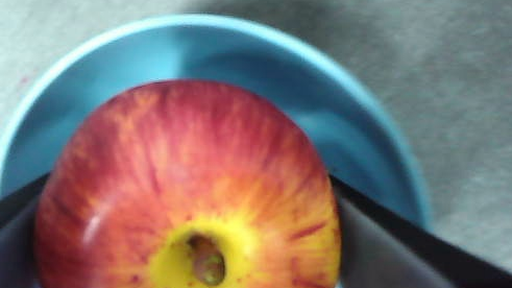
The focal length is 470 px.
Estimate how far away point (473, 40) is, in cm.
15.8
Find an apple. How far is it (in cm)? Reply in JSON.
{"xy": [187, 198], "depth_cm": 8.9}
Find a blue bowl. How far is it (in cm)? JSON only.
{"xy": [358, 141], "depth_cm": 14.9}
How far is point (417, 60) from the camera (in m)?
0.16
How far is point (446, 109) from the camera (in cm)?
16.1
